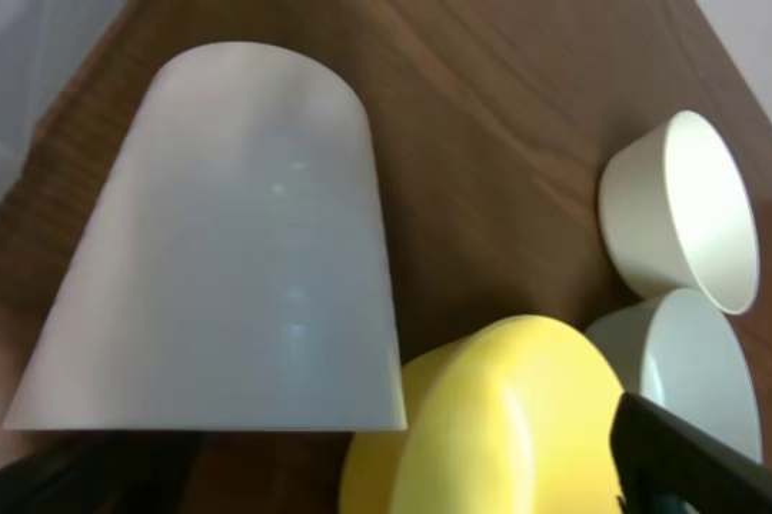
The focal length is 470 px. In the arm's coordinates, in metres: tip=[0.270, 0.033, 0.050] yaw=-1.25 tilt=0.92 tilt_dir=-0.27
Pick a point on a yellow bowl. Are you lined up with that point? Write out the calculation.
Yellow bowl: pixel (502, 450)
Spot straight below the gripper: (279, 413)
Error right in the picture ~ 0.098 m
Error up in the picture ~ -0.016 m
Picture right, in the arm's axes = (cos(yaw), sin(yaw)) = (cos(-1.25), sin(-1.25)) = (0.315, -0.949)
Picture up, in the arm's axes = (-sin(yaw), cos(yaw)) = (0.949, 0.315)
Move = error right * picture right + error up * picture up = 0.098 * (0.315, -0.949) + (-0.016) * (0.949, 0.315) = (0.016, -0.098) m
Goal = tip + move = (0.270, 0.033) + (0.016, -0.098) = (0.286, -0.065) m
Distance to move = sqrt(0.016**2 + (-0.098)**2) = 0.099 m
Lined up (within 0.02 m)? 0.099 >= 0.02, so no
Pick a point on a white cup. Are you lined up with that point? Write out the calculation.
White cup: pixel (664, 166)
Spot straight below the gripper: (279, 413)
Error right in the picture ~ 0.172 m
Error up in the picture ~ 0.119 m
Picture right, in the arm's axes = (cos(yaw), sin(yaw)) = (cos(-1.25), sin(-1.25)) = (0.315, -0.949)
Picture up, in the arm's axes = (-sin(yaw), cos(yaw)) = (0.949, 0.315)
Move = error right * picture right + error up * picture up = 0.172 * (0.315, -0.949) + 0.119 * (0.949, 0.315) = (0.167, -0.126) m
Goal = tip + move = (0.270, 0.033) + (0.167, -0.126) = (0.437, -0.093) m
Distance to move = sqrt(0.167**2 + (-0.126)**2) = 0.209 m
Lined up (within 0.02 m)? 0.209 >= 0.02, so no
